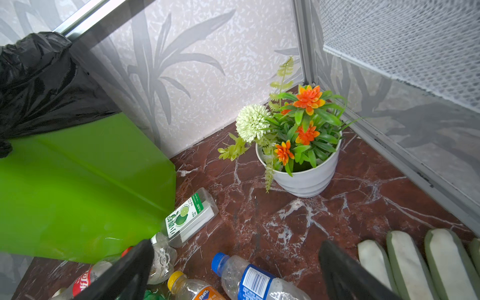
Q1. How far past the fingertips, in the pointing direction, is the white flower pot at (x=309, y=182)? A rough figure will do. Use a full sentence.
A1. Ignoring sideways offset, the white flower pot at (x=309, y=182) is ahead of the fingertips along the gripper's pointing direction by 14 cm.

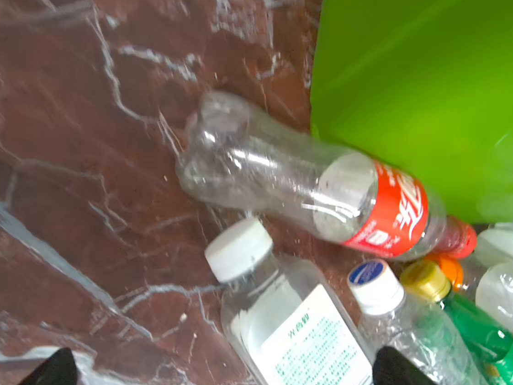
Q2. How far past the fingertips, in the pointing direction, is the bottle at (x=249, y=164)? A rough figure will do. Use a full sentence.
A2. Ignoring sideways offset, the bottle at (x=249, y=164) is ahead of the fingertips along the gripper's pointing direction by 10 cm.

